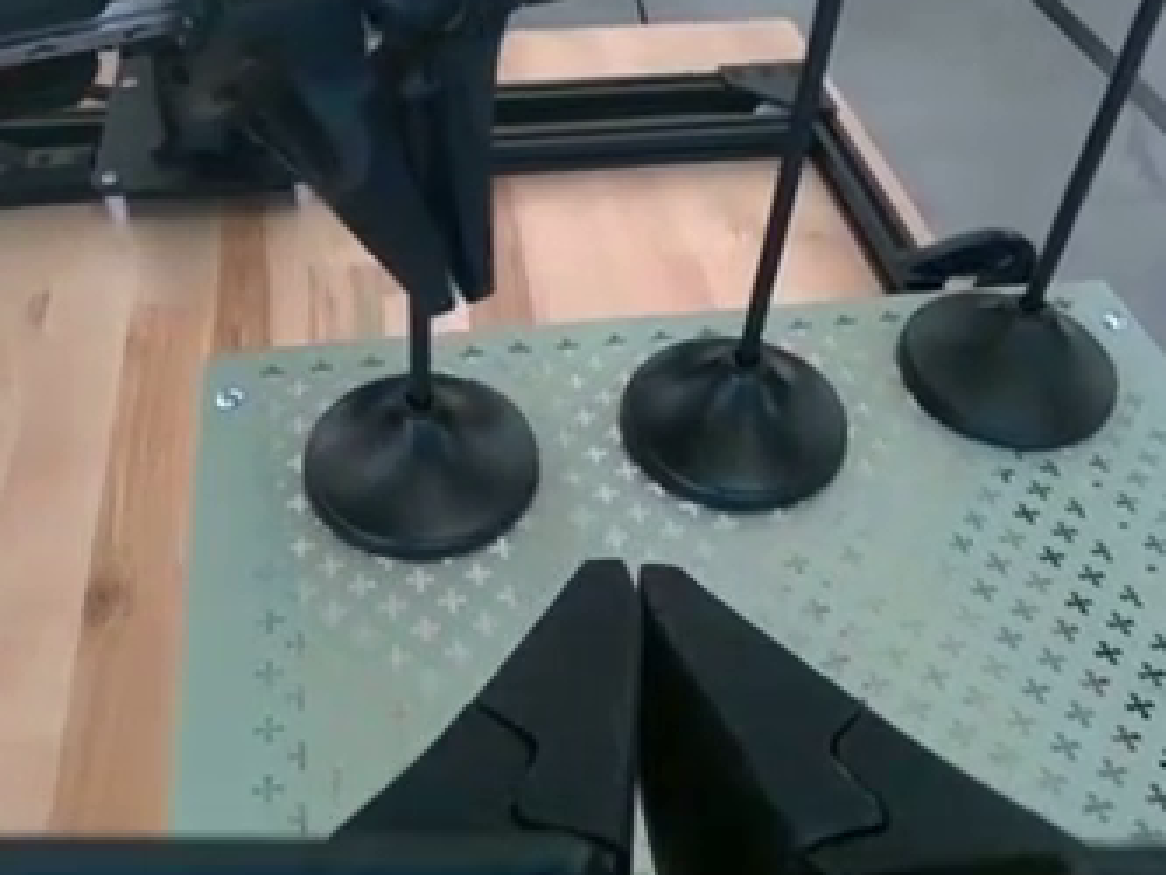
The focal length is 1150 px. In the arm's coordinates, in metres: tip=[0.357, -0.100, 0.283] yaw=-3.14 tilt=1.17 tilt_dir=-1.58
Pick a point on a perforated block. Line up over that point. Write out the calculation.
Perforated block: pixel (1087, 652)
Going straight down, the gripper lands: below the picture
Error right in the picture ≈ 0.139 m
Error up in the picture ≈ 0.106 m
Picture right, in the arm's axes = (cos(yaw), sin(yaw)) = (cos(-3.14), sin(-3.14)) = (-1.000, -0.002)
Picture up, in the arm's axes = (-sin(yaw), cos(yaw)) = (0.002, -1.000)
Move = error right × picture right + error up × picture up = 0.139 × (-1.000, -0.002) + 0.106 × (0.002, -1.000) = (-0.139, -0.106) m
New position = tip + move = (0.357, -0.100) + (-0.139, -0.106) = (0.218, -0.206) m
Distance to move = √((-0.139)² + (-0.106)²) = 0.175 m
Lined up before the move (within 0.02 m)? 0.175 ≥ 0.02, so no
